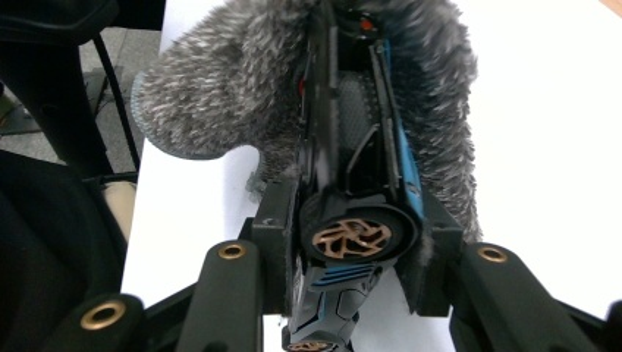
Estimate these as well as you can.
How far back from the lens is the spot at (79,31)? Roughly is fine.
29 centimeters
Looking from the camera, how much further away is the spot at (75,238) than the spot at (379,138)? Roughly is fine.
19 centimeters
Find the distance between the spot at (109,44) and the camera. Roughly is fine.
137 centimeters
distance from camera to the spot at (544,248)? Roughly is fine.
20 centimeters
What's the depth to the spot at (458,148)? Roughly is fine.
10 centimeters
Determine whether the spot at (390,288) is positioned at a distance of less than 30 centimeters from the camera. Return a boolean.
true
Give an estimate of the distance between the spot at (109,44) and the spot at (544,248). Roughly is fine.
167 centimeters
